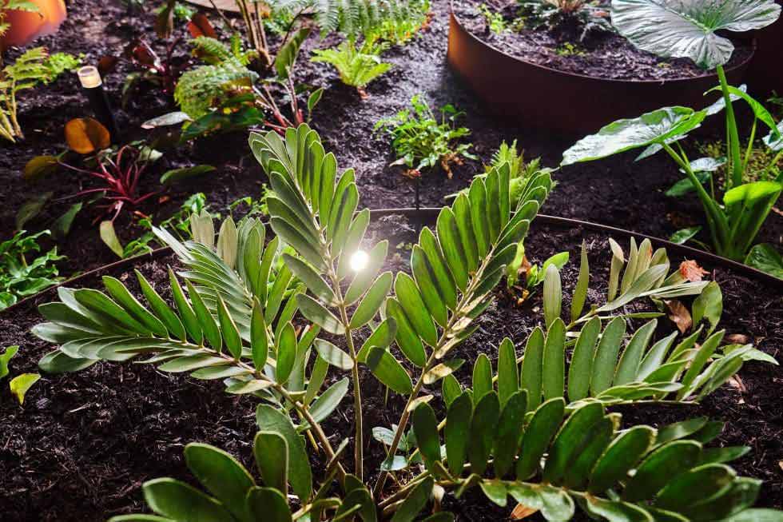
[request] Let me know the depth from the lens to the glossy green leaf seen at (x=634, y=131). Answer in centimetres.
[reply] 134.3
